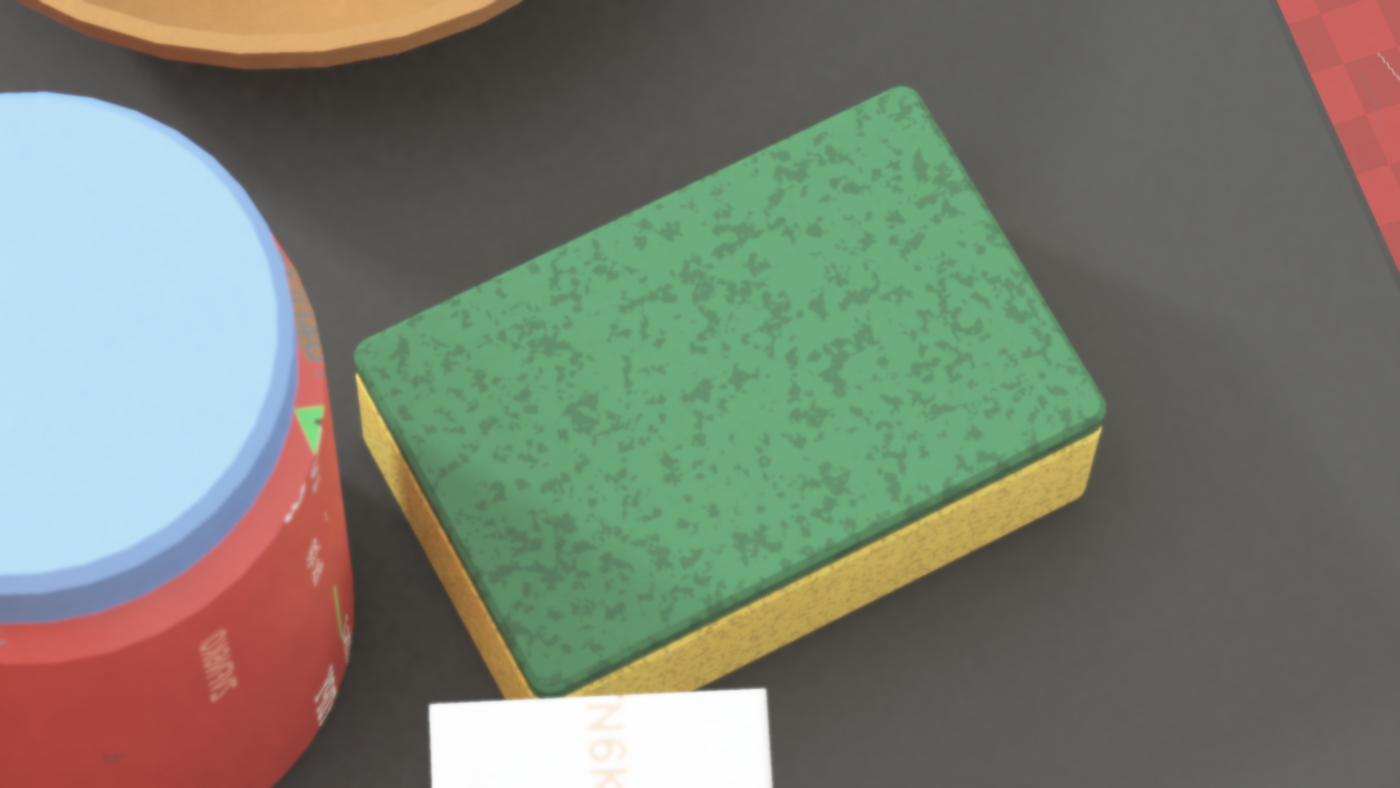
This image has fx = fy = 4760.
distance from point (932, 235) to the sponge @ (730, 413):
42 mm
distance from point (867, 548) to point (275, 423):
118 mm
distance from point (1231, 491) to point (159, 152):
192 mm
